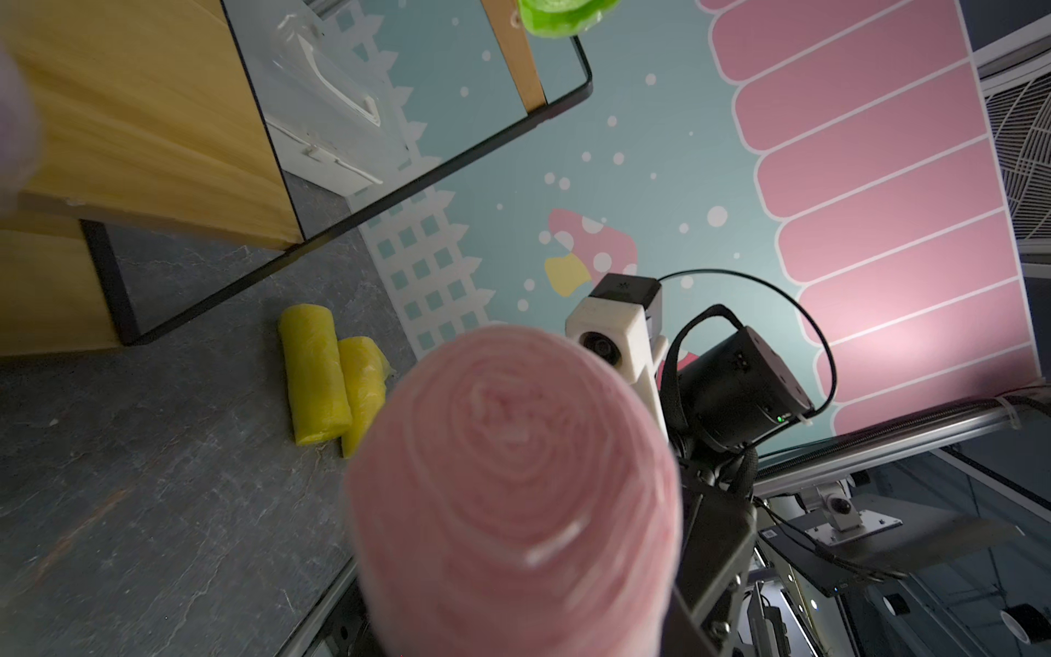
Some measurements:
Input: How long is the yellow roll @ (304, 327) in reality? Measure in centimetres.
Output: Estimated 13.3 centimetres.
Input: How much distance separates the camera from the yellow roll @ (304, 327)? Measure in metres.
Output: Looks like 0.378 metres.
